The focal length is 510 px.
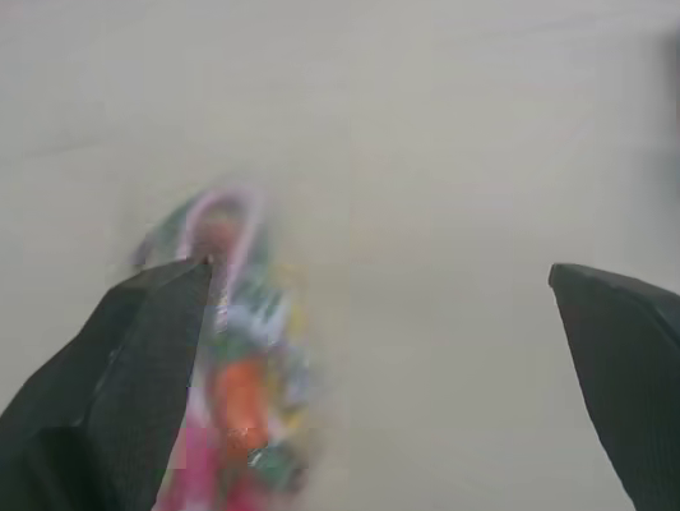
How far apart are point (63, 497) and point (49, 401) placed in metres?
0.011

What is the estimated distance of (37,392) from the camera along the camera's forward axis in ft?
0.201

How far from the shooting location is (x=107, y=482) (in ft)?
0.201

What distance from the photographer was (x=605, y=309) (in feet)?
0.269

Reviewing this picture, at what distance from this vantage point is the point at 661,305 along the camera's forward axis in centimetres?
7.1

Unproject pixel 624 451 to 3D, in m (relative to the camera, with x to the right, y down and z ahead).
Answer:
(0.043, 0.030, 0.075)

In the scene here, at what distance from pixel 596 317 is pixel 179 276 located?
0.072m

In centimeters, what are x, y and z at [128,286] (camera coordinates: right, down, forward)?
(-3.2, 0.5, 7.8)

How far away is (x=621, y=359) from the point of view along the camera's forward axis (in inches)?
3.01

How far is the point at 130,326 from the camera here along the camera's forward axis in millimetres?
69

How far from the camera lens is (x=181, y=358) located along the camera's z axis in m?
0.087

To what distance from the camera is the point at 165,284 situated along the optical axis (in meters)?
0.081

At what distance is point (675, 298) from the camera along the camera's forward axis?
73 millimetres

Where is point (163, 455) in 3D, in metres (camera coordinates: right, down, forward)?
(-0.027, 0.030, 0.077)
